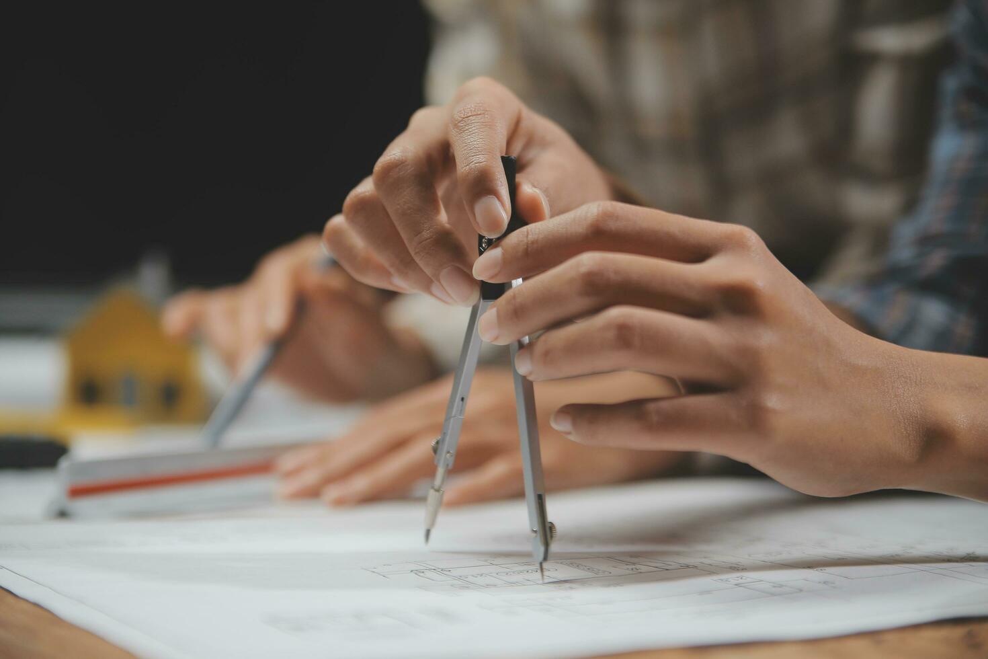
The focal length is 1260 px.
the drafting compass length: 13.8 centimetres
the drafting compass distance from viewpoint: 40.5 centimetres
